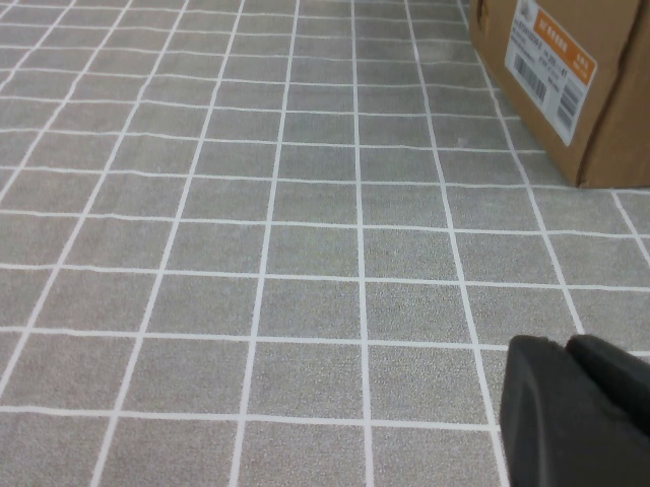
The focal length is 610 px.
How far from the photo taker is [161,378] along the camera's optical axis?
25.1cm

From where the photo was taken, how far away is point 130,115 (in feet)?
1.290

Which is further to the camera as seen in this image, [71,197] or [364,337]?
[71,197]

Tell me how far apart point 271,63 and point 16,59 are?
181mm

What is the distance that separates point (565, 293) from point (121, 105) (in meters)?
0.292

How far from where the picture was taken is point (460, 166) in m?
0.363

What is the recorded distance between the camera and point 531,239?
1.043 ft

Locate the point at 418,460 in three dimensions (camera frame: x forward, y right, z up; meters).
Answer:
(0.228, 0.036, -0.075)

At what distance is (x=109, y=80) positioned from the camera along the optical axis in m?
0.425

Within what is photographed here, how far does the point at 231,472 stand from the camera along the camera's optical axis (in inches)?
8.77

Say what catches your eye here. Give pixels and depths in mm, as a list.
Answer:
- shoe box (598, 113): 327 mm

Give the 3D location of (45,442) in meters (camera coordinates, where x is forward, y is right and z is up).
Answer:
(0.229, -0.102, -0.069)

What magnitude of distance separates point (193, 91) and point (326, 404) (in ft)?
0.849

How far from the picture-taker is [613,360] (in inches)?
3.85

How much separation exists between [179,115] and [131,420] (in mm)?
222

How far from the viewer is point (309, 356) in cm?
26.0

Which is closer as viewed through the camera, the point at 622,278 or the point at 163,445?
the point at 163,445

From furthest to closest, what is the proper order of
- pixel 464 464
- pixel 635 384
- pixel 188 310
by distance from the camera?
pixel 188 310
pixel 464 464
pixel 635 384
